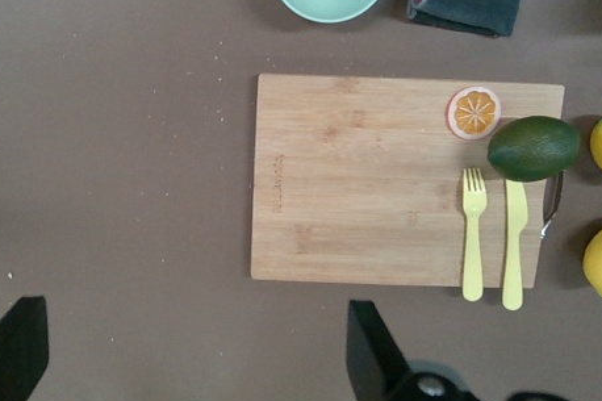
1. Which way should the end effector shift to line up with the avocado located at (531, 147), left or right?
right
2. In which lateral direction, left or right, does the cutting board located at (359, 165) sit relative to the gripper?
right
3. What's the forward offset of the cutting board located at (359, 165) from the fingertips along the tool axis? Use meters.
0.394 m
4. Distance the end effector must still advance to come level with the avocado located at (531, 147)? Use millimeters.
330 mm
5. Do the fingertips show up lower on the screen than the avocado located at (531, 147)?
yes
